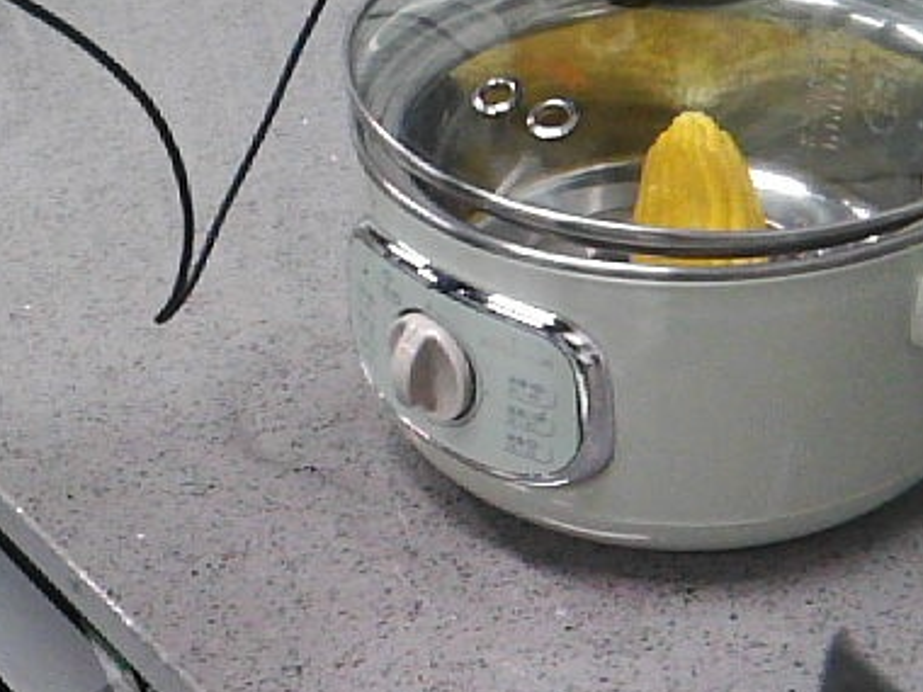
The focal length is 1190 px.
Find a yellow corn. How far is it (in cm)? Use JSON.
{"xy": [695, 173], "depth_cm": 46.0}
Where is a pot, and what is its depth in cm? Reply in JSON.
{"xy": [734, 416], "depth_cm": 36.8}
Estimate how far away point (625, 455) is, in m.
0.38
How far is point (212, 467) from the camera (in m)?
0.50
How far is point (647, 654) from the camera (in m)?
0.41
